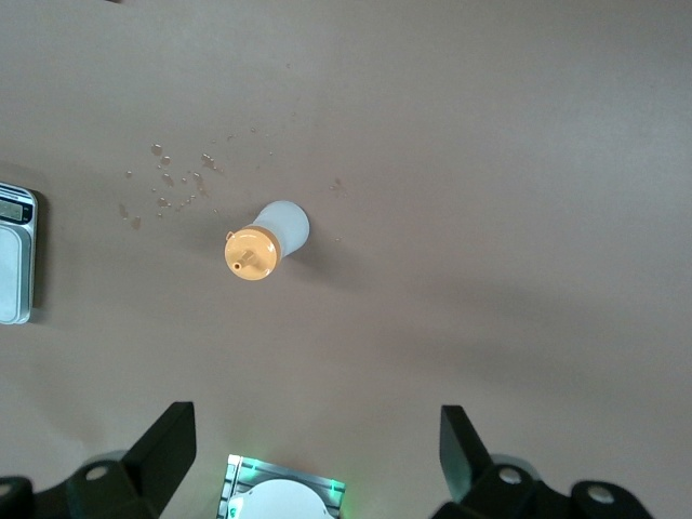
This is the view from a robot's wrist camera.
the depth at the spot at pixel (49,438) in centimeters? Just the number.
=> 68.8
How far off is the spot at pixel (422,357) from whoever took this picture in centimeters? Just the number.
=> 60.9
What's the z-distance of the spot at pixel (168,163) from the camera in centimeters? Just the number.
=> 55.7
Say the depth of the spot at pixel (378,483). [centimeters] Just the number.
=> 67.4
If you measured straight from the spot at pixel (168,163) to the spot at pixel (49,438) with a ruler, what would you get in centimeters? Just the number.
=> 51.2
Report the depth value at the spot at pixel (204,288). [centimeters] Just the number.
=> 60.1
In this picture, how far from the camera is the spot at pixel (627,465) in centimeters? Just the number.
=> 63.7
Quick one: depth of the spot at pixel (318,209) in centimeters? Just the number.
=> 56.1
